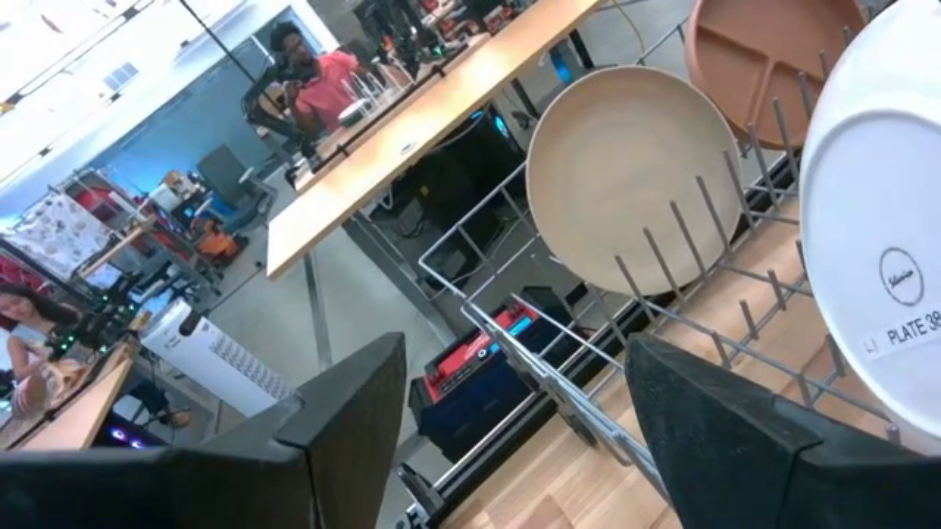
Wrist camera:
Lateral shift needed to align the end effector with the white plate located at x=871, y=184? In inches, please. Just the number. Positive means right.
+5.9
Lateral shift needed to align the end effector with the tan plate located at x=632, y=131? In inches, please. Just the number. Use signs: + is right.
+4.9
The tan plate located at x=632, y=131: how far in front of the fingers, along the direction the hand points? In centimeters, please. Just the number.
33.0
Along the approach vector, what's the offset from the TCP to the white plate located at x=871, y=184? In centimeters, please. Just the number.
9.4
